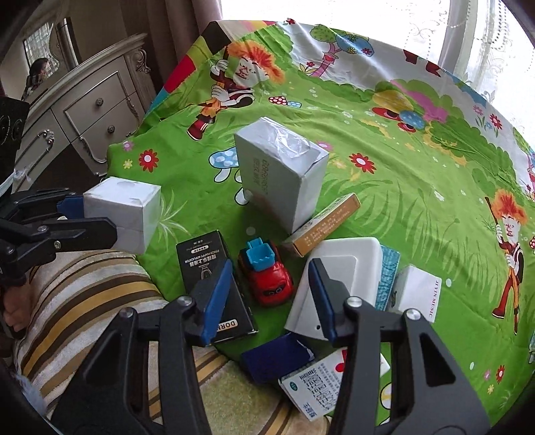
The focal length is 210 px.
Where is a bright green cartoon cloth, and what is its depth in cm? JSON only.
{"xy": [384, 187], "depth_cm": 23.0}
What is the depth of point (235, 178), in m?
0.237
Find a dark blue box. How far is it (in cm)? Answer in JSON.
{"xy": [274, 361], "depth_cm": 11.5}
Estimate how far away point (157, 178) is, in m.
0.228
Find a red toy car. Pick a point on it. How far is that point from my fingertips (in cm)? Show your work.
Where the fingertips would meet: pixel (272, 264), depth ~ 12.9 cm
Red toy car: pixel (267, 277), depth ~ 14.4 cm
Ahead = object depth - fingertip depth = 14.4 - 12.9 = 1.5 cm
Right of the fingertips ~ -0.3 cm
Down from the fingertips ~ 1.4 cm
Distance = sqrt(ahead**2 + right**2 + down**2) = sqrt(1.5**2 + (-0.3)**2 + 1.4**2) = 2.1 cm
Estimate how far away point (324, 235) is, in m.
0.167
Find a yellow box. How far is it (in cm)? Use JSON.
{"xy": [324, 224], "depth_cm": 16.9}
